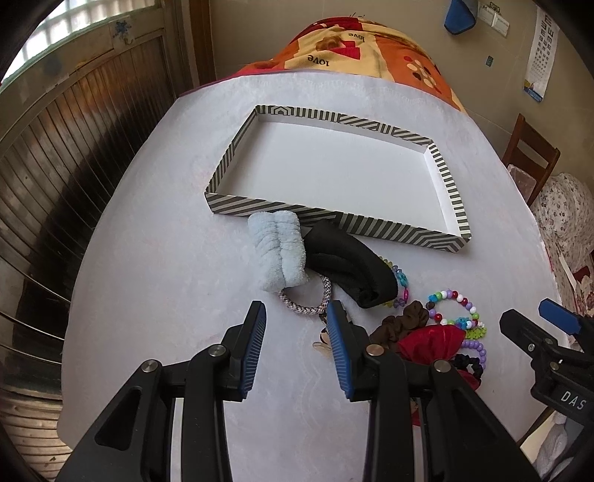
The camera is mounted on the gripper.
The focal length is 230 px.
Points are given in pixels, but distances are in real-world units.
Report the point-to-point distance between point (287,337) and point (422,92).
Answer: The Euclidean distance from point (287,337) to point (422,92) measures 59.4 cm.
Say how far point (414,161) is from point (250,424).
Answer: Point (414,161) and point (250,424) are 44.5 cm apart.
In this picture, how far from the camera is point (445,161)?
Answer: In camera coordinates, point (445,161) has a depth of 36.7 cm.
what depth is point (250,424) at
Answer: The depth of point (250,424) is 15.7 cm.
